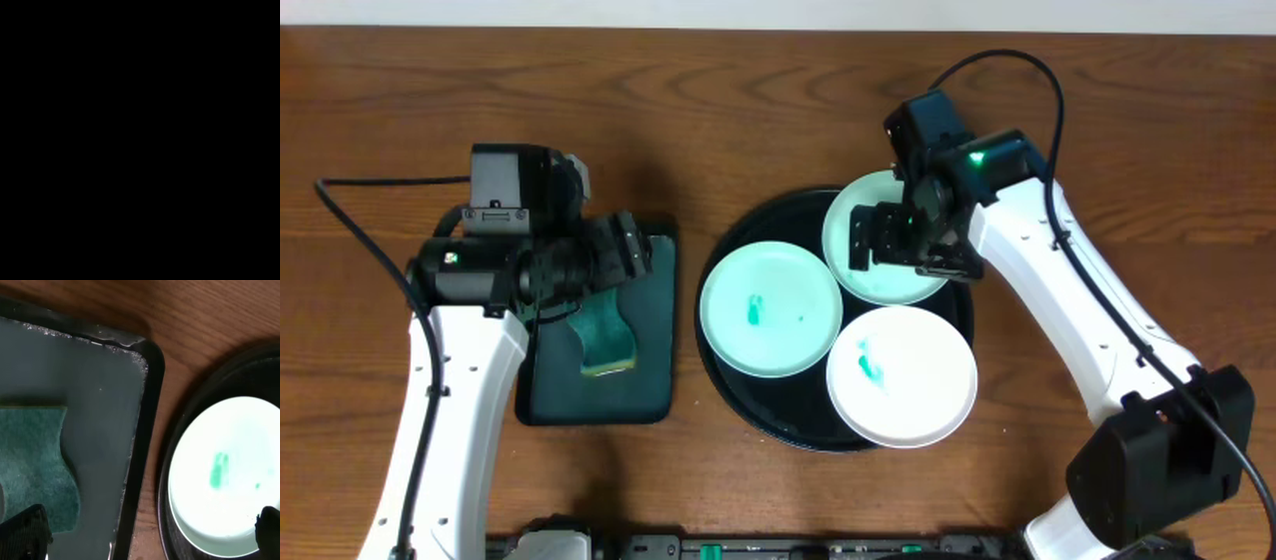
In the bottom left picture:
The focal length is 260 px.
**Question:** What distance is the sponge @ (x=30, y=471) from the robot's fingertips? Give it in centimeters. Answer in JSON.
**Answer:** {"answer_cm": 17.4}

